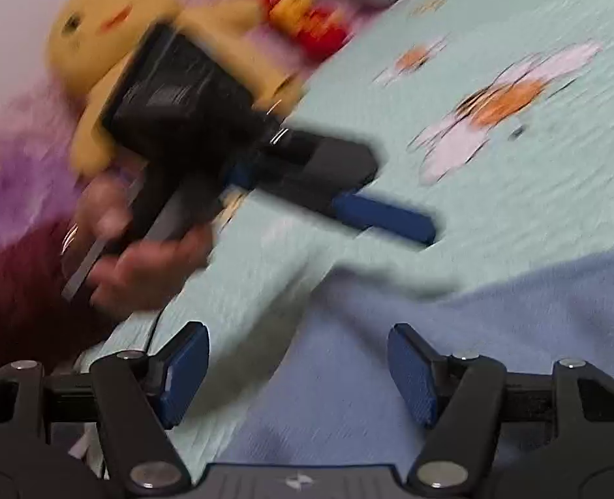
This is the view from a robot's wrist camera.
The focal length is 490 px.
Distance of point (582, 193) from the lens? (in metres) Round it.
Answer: Relative to the camera, point (582, 193) sits at a depth of 0.23 m.
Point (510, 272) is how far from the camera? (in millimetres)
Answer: Relative to the camera, point (510, 272) sits at a depth of 236 mm.
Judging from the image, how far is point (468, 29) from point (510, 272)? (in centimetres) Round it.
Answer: The straight-line distance between point (468, 29) and point (510, 272) is 50 cm.
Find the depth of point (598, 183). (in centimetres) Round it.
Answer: Looking through the camera, point (598, 183) is about 23 cm away.
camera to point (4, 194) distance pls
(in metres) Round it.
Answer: Point (4, 194) sits 1.05 m from the camera.
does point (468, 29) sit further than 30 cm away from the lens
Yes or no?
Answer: Yes
